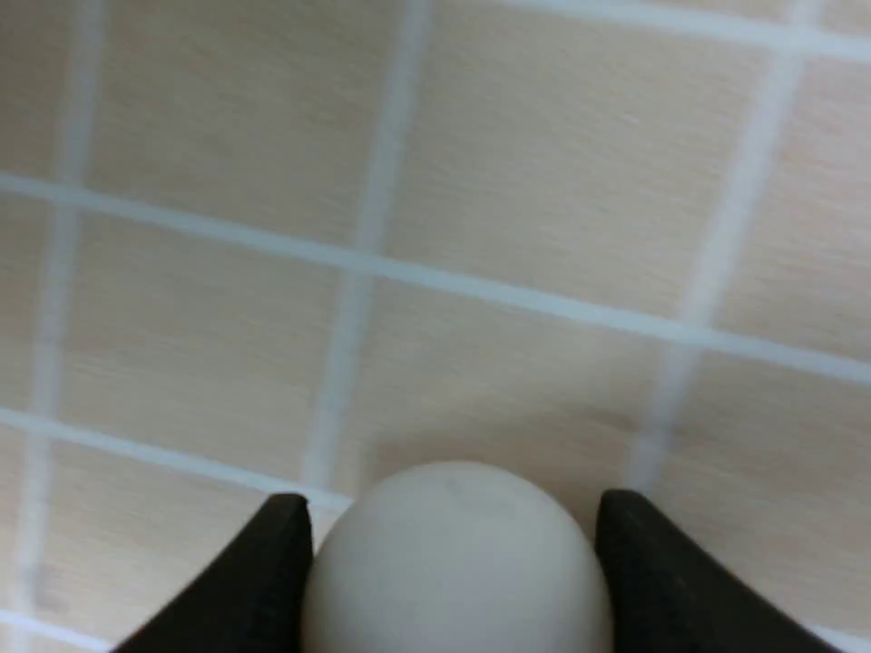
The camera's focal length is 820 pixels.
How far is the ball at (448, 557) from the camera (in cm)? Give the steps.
True span ≈ 3.4 cm
Edge pixels: (317, 557), (595, 557)
Apparent span = 595 − 317 = 278 px
Depth = focal length × true span / apparent span = 820 × 3.4 / 278 = 10.0 cm
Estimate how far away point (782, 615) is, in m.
0.082
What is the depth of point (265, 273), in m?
0.120
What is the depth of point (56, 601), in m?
0.142
